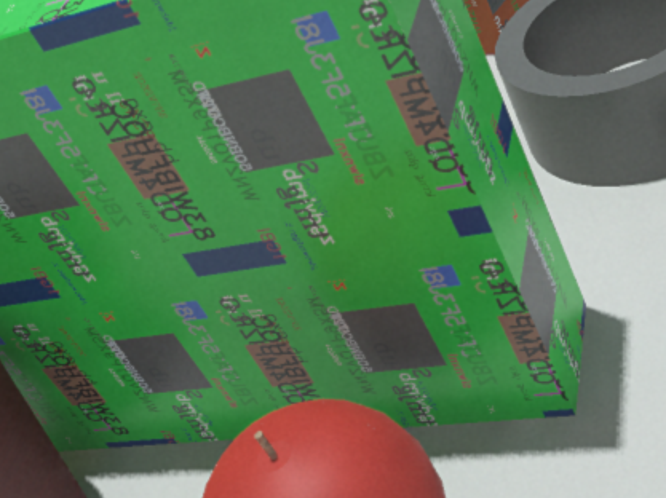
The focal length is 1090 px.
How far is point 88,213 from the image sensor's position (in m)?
0.358

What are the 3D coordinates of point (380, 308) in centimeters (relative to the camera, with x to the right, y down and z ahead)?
(1.6, 2.0, 35.7)

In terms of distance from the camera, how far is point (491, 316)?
0.347m

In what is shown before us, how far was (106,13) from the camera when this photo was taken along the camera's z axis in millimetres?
297

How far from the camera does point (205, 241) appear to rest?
0.354 metres

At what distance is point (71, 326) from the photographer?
1.329ft

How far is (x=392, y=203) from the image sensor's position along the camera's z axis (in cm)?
32.2

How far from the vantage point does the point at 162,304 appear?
1.255 ft

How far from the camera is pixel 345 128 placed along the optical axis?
12.05 inches

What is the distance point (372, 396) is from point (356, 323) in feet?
0.128

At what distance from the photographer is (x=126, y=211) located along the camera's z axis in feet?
1.157

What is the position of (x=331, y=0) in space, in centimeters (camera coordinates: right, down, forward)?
(0.0, -6.4, 27.7)

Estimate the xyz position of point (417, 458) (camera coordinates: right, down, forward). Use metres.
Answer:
(0.025, 0.062, 0.323)
